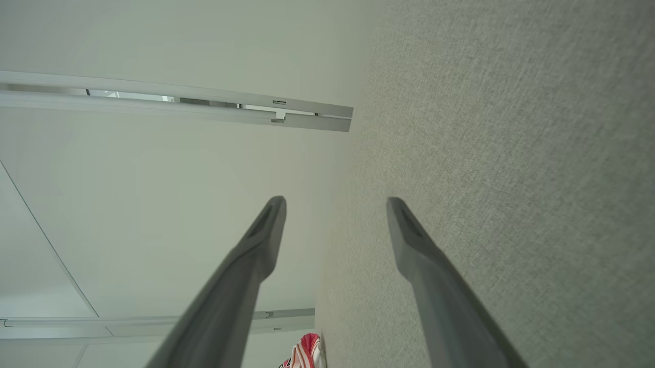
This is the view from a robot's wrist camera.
camera to the point at (72, 336) distance pls
Give it in centimetres. Answer in JSON.
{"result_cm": 106.0}
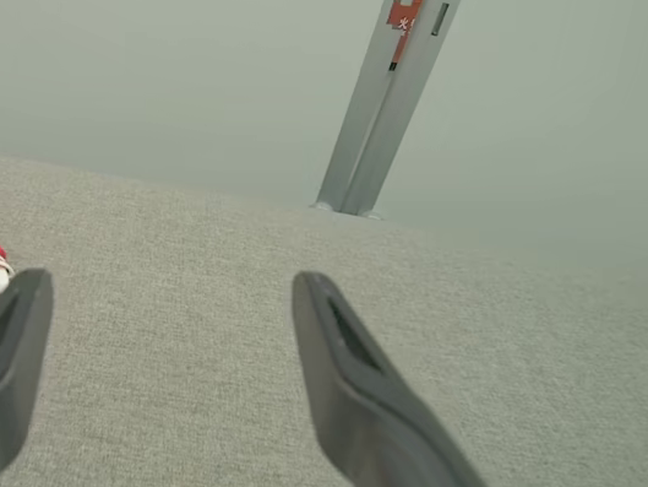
camera to the point at (374, 258) distance pls
Give it in centimetres. Answer in JSON.
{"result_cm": 43.1}
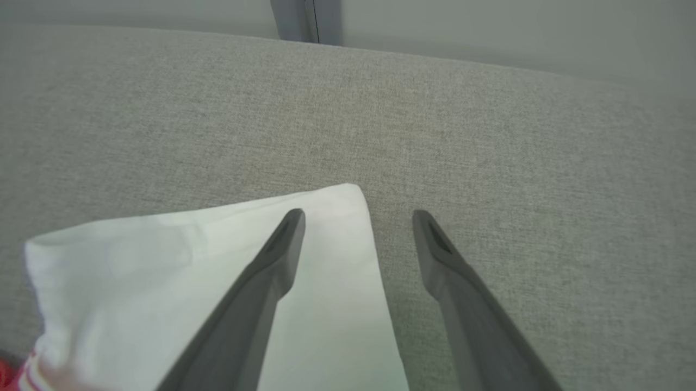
camera to the point at (134, 149) distance pls
Give it in centimetres. Answer in JSON.
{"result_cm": 14.6}
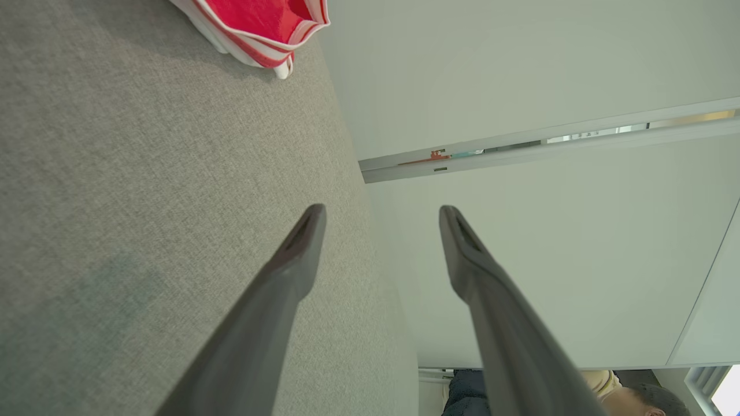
camera to the jersey at (261, 26) distance pls
Give it in centimetres. Answer in JSON.
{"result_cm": 16.9}
